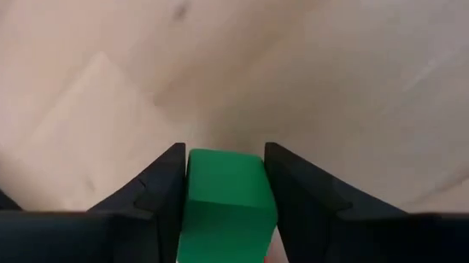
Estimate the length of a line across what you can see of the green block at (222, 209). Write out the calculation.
Real span ≈ 2.7 cm
Endpoints: (185, 205), (277, 215)
Span in the image = √((277 - 185)² + (215 - 205)²) = 93 px
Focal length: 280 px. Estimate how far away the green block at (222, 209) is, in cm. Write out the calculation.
Distance from the camera = focal length · real span / span in the image = 280 · 2.7 / 93 = 8.1 cm
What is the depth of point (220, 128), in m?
0.120
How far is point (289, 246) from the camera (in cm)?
8.1
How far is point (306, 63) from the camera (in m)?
0.105
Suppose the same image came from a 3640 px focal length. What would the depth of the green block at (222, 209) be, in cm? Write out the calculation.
Distance from the camera = focal length · real span / span in the image = 3640 · 2.7 / 93 = 105.7 cm
